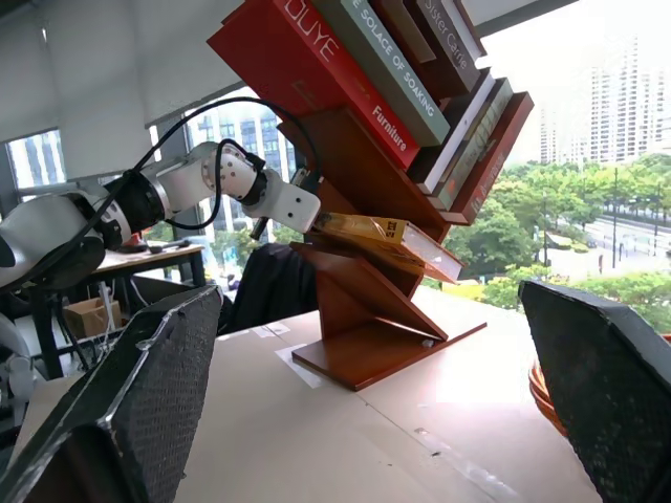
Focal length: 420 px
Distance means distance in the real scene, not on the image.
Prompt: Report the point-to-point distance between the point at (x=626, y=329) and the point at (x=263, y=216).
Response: 16.9 in

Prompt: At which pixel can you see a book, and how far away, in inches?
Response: (x=363, y=228), 17.3 in

